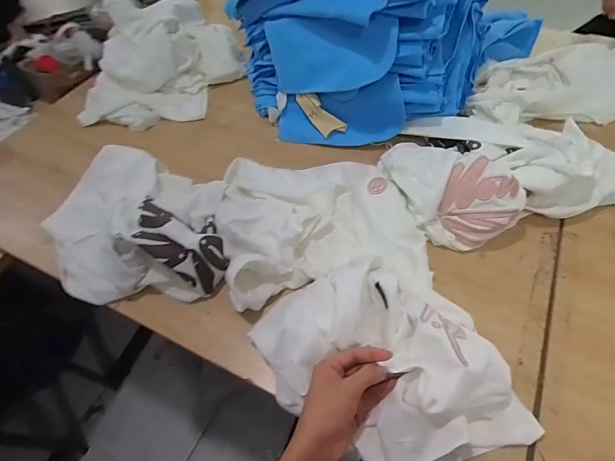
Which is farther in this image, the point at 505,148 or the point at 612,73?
the point at 612,73

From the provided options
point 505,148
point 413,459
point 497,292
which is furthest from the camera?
point 505,148

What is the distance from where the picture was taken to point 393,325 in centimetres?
50.0

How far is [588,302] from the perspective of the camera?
554 millimetres

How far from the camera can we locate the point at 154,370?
1439mm

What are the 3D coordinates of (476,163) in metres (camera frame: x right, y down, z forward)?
(0.291, -0.115, 0.605)

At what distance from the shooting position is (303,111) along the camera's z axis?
806 millimetres

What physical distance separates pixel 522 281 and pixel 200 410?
1213 mm

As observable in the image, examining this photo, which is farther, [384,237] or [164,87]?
[164,87]

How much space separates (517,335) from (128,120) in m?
0.931

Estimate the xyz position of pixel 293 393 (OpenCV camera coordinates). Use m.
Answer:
(-0.019, 0.230, 0.511)

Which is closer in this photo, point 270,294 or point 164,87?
point 270,294

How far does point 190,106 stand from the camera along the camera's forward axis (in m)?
0.928

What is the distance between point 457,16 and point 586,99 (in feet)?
1.484

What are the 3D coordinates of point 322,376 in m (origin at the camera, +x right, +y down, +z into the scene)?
(0.021, 0.188, 0.465)

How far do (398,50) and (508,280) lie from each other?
1.512 feet

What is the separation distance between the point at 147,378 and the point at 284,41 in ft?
4.254

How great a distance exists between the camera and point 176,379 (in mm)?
1399

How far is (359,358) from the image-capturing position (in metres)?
0.479

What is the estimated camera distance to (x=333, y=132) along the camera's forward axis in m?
0.803

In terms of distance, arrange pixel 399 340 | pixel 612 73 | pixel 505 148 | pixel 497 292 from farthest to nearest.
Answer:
1. pixel 612 73
2. pixel 505 148
3. pixel 497 292
4. pixel 399 340

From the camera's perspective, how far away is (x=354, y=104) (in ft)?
2.495

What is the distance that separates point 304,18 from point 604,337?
77.0 centimetres
